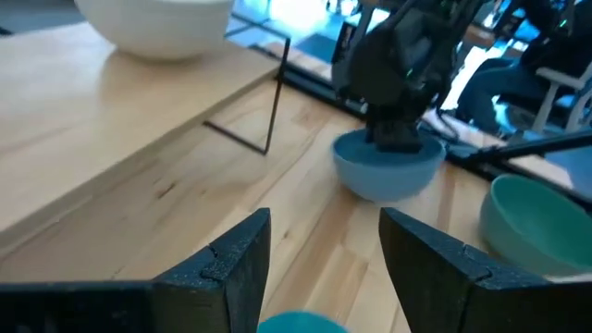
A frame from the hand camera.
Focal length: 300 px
Prompt: lateral offset of the white bowl at (159, 29) from the gripper fingers? Roughly is fine. Answer in a sentence.
Response: Measured sideways from the fingers, the position of the white bowl at (159, 29) is 5 inches to the left.

Prompt: Is the white bowl at (159, 29) still farther away than 4.4 inches along the line the tool tip is pointing?
Response: yes

Prompt: In the robot's wrist image, does the tool tip move up or down to aim at the white bowl at (159, 29)? Answer in a sentence.
Response: For the jaws to point directly at the white bowl at (159, 29), the camera frame direction is up.

